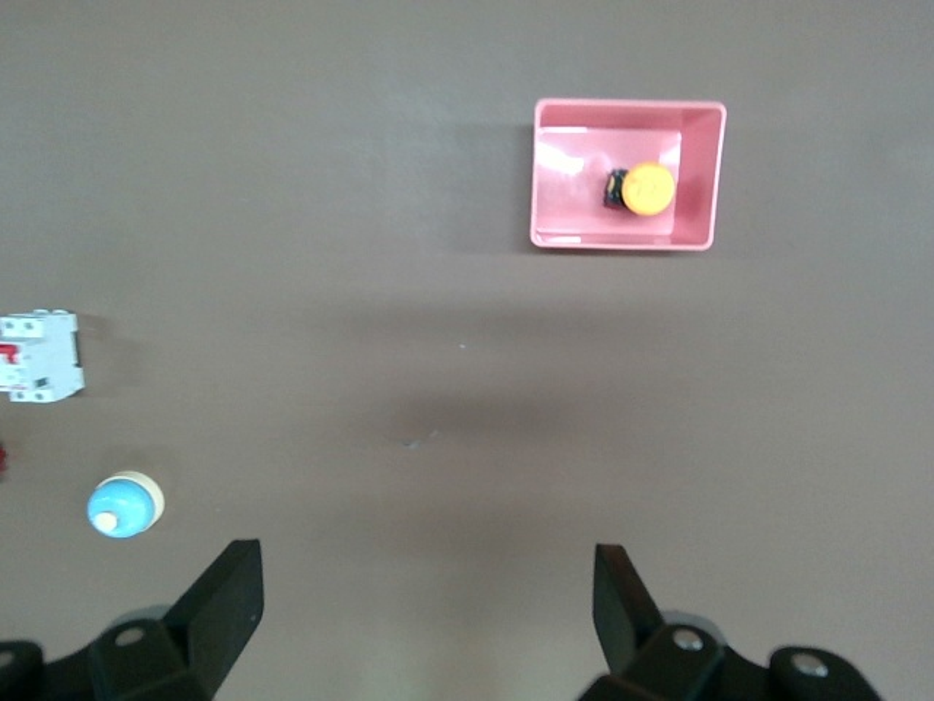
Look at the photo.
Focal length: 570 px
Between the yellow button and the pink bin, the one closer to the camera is the yellow button.
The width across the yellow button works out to 4.0cm.
